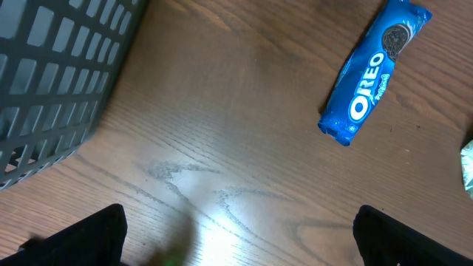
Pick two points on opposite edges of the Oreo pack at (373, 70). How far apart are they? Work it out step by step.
True size: about 5.5 cm
Edges: (351, 56), (389, 80)
Size in the image = sqrt((389 - 351)^2 + (80 - 56)^2) = 45 px
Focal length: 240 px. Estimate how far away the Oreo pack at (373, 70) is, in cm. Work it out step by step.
Depth = focal length * true size / size in the image = 240 * 5.5 / 45 = 29.3 cm
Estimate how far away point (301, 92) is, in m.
0.326
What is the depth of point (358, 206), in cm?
34.8
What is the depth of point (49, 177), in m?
0.343
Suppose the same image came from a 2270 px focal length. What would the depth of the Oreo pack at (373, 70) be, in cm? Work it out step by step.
Depth = focal length * true size / size in the image = 2270 * 5.5 / 45 = 277.4 cm
